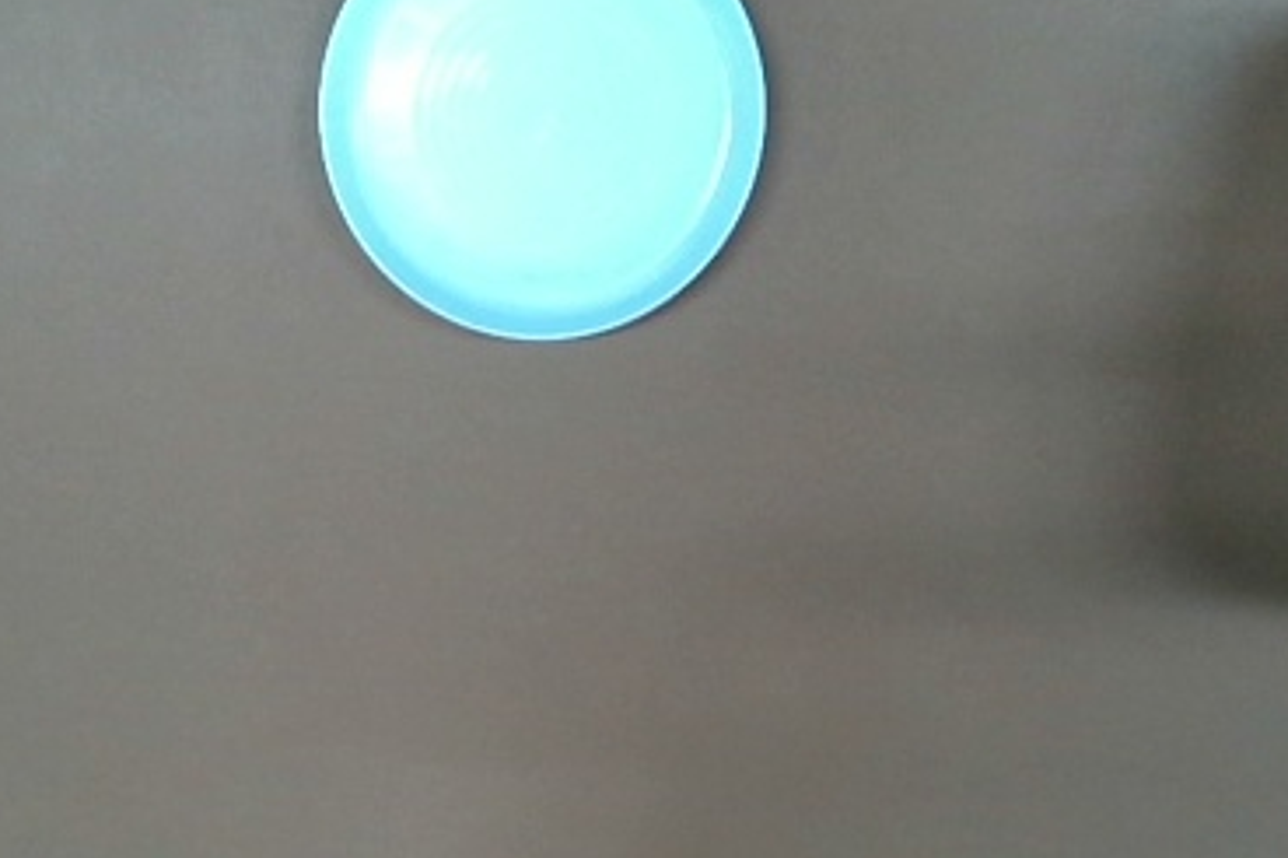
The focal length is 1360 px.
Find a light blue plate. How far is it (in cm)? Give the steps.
Pixel: (547, 99)
Endpoints: (320, 110), (764, 110)
Apparent size = 764 − 320 = 444 px
Physical size ≈ 18.5 cm
Depth = focal length × physical size / apparent size = 1360 × 18.5 / 444 = 56.7 cm
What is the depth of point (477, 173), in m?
0.577
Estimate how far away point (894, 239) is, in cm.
58.0
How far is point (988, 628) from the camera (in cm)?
61.6
